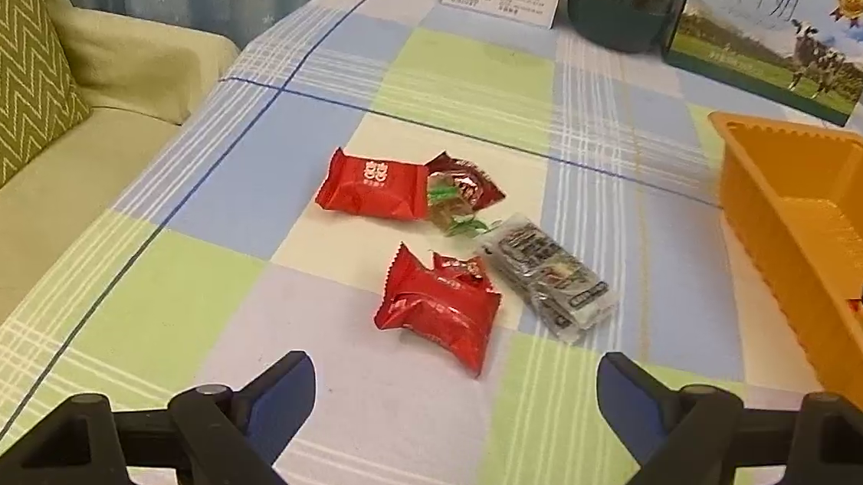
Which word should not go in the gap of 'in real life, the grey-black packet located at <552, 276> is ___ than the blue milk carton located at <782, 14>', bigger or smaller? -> bigger
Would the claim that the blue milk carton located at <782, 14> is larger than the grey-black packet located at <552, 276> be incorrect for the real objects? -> no
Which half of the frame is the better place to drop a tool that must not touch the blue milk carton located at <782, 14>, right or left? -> left
